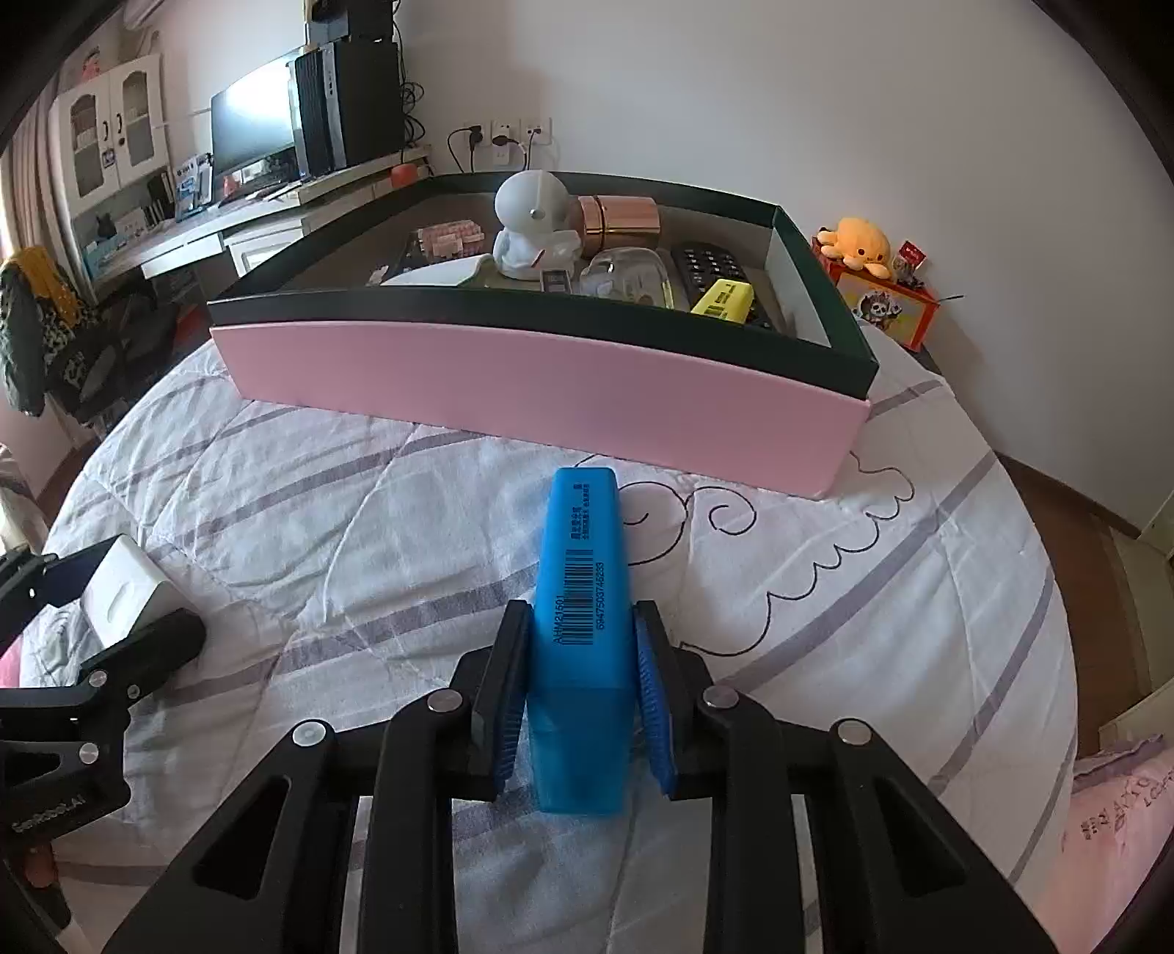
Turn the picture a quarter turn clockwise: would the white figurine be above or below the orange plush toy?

Above.

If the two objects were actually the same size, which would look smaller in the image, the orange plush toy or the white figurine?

The orange plush toy.

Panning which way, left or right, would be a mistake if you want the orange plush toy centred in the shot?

Left.

